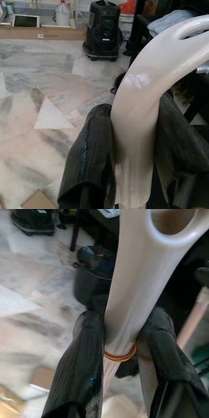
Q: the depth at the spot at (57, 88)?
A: The spot at (57, 88) sits about 1119 millimeters away.
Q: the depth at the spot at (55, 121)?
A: The spot at (55, 121) sits about 936 millimeters away.
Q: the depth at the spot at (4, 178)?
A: The spot at (4, 178) sits about 719 millimeters away.
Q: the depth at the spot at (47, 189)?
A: The spot at (47, 189) sits about 709 millimeters away.
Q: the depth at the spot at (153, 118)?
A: The spot at (153, 118) sits about 67 millimeters away.
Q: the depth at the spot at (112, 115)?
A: The spot at (112, 115) sits about 73 millimeters away.
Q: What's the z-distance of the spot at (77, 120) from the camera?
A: Close to 959 millimeters.
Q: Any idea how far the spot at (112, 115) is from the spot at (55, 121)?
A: It's about 906 millimeters.
